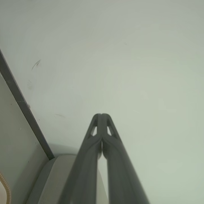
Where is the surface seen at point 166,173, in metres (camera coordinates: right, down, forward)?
(0.393, 0.433, 0.838)

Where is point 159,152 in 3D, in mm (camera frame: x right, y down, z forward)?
(314, 274, 750)

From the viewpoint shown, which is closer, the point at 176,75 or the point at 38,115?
the point at 176,75

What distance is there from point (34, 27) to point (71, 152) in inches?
26.12

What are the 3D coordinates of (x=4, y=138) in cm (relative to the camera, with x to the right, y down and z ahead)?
(-40.6, 15.0, 57.3)

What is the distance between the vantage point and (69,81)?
22.85 inches

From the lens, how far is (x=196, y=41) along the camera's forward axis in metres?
0.456

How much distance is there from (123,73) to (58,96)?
0.306m

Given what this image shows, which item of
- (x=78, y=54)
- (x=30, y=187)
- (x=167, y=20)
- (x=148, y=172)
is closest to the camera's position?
(x=167, y=20)

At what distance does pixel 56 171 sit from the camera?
2.290ft

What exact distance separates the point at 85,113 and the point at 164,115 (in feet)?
1.211

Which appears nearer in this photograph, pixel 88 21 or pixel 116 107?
pixel 88 21

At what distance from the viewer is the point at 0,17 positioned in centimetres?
46.3

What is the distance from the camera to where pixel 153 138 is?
0.704m

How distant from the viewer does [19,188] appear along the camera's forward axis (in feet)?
2.070

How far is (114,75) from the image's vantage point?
1.802ft

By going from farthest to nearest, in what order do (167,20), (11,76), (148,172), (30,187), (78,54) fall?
(148,172) > (30,187) > (11,76) > (78,54) > (167,20)

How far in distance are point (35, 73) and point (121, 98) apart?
0.378 metres

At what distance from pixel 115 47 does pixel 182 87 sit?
31.7 cm

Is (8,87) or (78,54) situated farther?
(8,87)

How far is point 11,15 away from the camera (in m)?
0.458

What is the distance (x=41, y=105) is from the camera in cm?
66.2

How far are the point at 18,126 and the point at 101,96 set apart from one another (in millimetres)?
424
